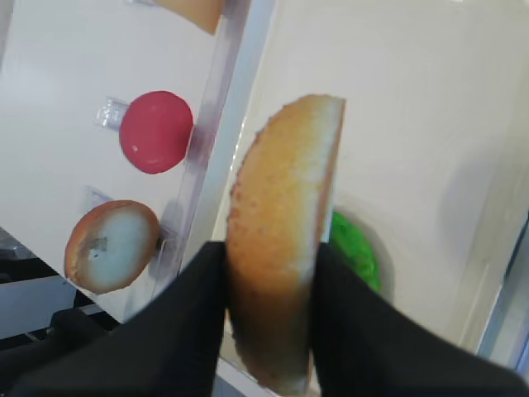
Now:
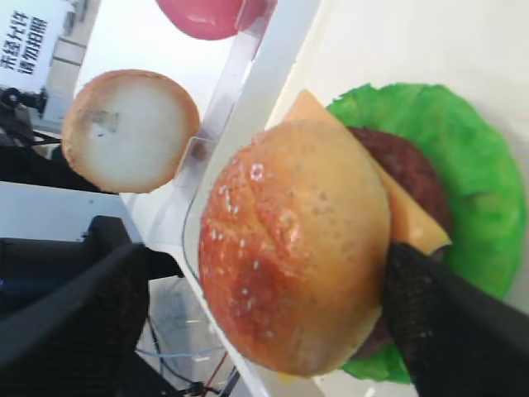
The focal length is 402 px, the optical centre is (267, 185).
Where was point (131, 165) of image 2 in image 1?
[117, 270]
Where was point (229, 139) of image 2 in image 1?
[192, 237]
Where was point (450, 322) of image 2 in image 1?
on the gripper
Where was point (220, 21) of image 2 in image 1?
[169, 160]
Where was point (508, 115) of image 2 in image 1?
[355, 211]
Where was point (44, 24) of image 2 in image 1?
out of view
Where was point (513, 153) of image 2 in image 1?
[361, 229]
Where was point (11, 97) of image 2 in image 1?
out of view
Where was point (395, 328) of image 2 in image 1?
on the gripper
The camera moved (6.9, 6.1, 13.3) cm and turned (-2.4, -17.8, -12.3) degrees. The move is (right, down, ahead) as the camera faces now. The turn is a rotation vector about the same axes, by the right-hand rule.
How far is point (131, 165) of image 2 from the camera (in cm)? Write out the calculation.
Same point in image 1: (117, 270)
Lens distortion: small
Corrected for the turn = (117, 270) rotated by (2.4, 17.8, 12.3) degrees = (236, 229)
Disparity in x = 236 − 131 = 105 px
Pixels from centre = 236 − 267 = -31 px
Depth = (focal length × move right − pixels from centre × move ahead) ÷ disparity = (402 × 6.9 − (-31) × 13.3) ÷ 105 = (2773.8 − (-412.3)) ÷ 105 = 3186.1 ÷ 105 = 30.3 cm
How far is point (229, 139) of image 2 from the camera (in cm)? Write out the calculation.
Same point in image 1: (192, 237)
Lens distortion: small
Corrected for the turn = (192, 237) rotated by (2.4, 17.8, 12.3) degrees = (310, 216)
Disparity in x = 310 − 229 = 81 px
Pixels from centre = 310 − 267 = 43 px
Depth = (focal length × move right − pixels from centre × move ahead) ÷ disparity = (402 × 6.9 − 43 × 13.3) ÷ 81 = (2773.8 − 571.9) ÷ 81 = 2201.9 ÷ 81 = 27.2 cm
